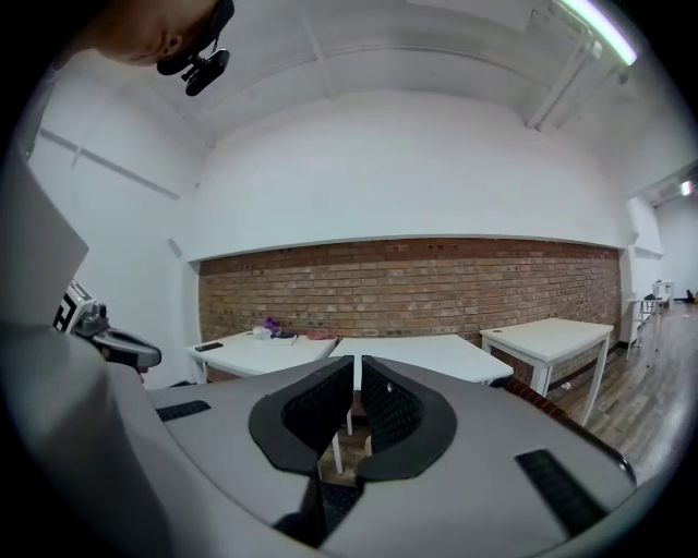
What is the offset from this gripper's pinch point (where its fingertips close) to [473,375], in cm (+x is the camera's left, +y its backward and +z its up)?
(-44.0, -38.0, -30.8)

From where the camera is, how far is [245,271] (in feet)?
4.241

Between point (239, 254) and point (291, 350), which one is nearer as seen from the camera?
point (291, 350)

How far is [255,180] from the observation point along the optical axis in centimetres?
119.0

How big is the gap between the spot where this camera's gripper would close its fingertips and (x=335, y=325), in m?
1.084

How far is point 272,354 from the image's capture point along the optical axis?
761 millimetres

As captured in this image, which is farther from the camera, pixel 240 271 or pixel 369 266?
pixel 240 271

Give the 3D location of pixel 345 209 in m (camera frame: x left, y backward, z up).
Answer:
(0.083, -1.049, 0.461)

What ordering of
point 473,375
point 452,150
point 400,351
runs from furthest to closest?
point 452,150 > point 400,351 > point 473,375

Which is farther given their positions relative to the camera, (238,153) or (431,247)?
(238,153)

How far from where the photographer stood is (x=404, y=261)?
110.8 centimetres

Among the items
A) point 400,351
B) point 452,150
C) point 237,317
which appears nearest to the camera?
point 400,351

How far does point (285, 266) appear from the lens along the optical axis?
1235 millimetres

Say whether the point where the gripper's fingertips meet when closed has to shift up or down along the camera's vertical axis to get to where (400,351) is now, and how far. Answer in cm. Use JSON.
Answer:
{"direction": "down", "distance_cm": 33.7}

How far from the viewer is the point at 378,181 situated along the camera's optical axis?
1.031 m

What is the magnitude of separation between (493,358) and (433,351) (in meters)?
0.297

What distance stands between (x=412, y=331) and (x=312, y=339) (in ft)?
2.234

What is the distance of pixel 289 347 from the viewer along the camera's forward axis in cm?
89.7

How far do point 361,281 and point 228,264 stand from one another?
1.285 metres

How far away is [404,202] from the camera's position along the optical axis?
99.7cm

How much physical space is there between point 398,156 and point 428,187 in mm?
336

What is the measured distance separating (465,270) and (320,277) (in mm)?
1041

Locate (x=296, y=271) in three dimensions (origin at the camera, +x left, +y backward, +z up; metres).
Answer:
(0.472, -1.218, 0.052)

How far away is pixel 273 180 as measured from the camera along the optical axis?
1158 mm

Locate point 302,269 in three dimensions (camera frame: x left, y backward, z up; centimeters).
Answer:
(41.6, -121.0, 6.8)

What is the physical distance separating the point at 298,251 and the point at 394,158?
39.46 inches

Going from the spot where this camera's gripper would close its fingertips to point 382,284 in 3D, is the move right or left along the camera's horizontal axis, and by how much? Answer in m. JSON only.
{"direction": "right", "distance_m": 0.176}
